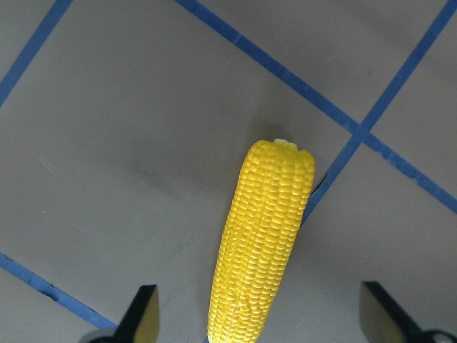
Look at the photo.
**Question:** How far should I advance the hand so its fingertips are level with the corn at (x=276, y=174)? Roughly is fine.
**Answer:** 6 cm.

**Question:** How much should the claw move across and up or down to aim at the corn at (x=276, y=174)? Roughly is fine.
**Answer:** Right: 2 cm, up: 5 cm.

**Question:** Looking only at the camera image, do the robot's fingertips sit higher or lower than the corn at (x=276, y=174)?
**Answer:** Lower.

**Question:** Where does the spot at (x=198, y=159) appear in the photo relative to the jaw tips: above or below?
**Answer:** Above.

